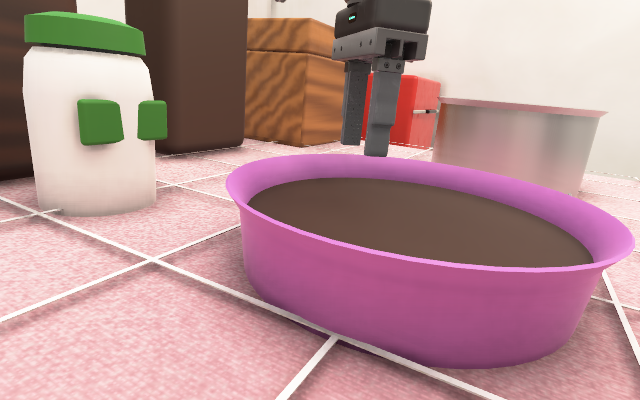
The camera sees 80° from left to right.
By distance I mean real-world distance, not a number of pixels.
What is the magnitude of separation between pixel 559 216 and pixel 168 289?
1.027 feet

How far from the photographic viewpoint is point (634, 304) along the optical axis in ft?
0.941

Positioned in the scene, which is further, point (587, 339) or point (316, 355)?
point (587, 339)

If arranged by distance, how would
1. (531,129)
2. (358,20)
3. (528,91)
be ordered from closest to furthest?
(358,20)
(531,129)
(528,91)

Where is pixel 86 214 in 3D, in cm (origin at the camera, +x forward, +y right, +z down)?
(36.1, -22.2, 1.4)

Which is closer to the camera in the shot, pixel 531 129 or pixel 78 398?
pixel 78 398

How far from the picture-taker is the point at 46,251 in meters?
0.288

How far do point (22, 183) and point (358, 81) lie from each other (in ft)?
1.328

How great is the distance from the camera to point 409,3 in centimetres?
29.5

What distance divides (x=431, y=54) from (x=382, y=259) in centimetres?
166.5

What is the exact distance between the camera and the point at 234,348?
201 millimetres

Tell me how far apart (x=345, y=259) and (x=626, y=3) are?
1682 millimetres

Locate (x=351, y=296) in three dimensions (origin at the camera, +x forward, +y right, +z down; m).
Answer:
(0.198, 0.016, 0.050)

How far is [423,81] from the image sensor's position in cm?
138.6

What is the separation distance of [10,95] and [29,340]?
0.347 meters

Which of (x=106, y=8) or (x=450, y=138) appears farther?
(x=106, y=8)

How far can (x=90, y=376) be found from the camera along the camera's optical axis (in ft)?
0.573

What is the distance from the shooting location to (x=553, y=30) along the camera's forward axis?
141.8cm

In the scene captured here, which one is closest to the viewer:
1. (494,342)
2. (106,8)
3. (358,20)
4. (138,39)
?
(494,342)

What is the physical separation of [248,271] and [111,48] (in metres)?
0.241

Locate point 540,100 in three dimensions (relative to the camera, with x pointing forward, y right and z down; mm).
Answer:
(1483, 862, -389)

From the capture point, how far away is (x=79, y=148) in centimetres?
34.2

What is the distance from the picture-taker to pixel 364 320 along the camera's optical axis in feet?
0.654
